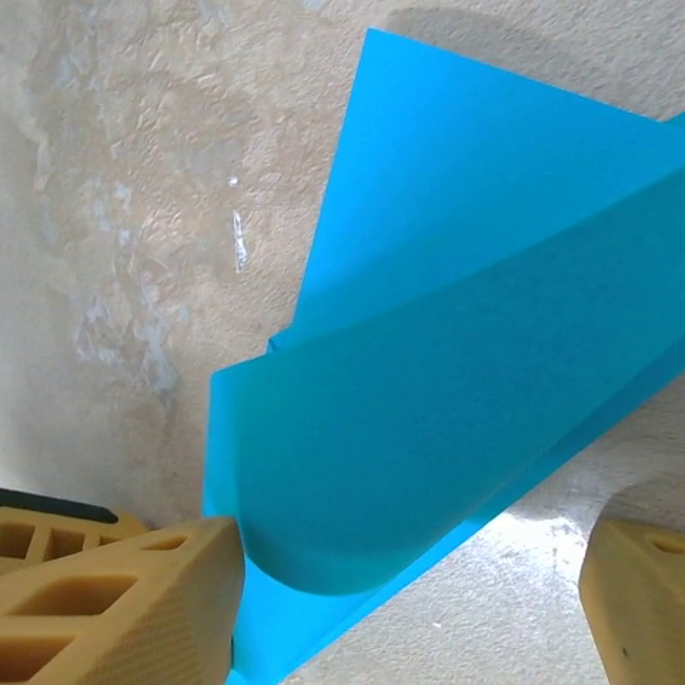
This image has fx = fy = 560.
(1) In camera terms, does the TCP go up or down to point at the teal paper sheet at pixel <336, 384>?
(A) up
(B) down
Solution: A
(2) In camera terms, does the TCP go up or down to point at the creased teal paper at pixel <310, 612>?
(A) up
(B) down
Solution: B
(3) To grab the creased teal paper at pixel <310, 612>, do I steer left or right?
(A) left
(B) right
Solution: A
(4) Where does the teal paper sheet at pixel <336, 384> sit, left or right, with respect to the gripper?
(A) left
(B) right
Solution: A
(5) How far away along the pointing direction is the teal paper sheet at pixel <336, 384> from the gripper fingertips in centimetres?
Solution: 1.1 cm
